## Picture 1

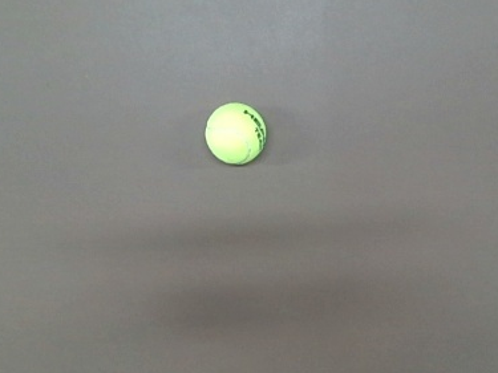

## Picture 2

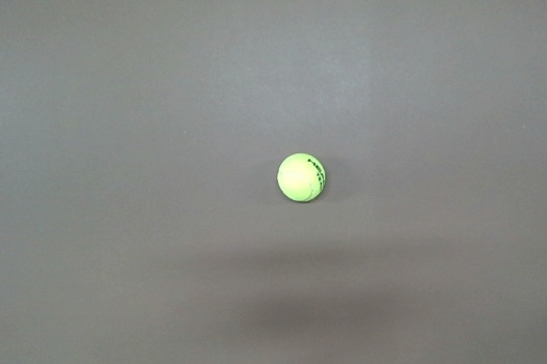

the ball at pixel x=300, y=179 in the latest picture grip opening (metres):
0.067
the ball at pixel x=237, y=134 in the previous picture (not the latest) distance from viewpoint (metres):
0.538
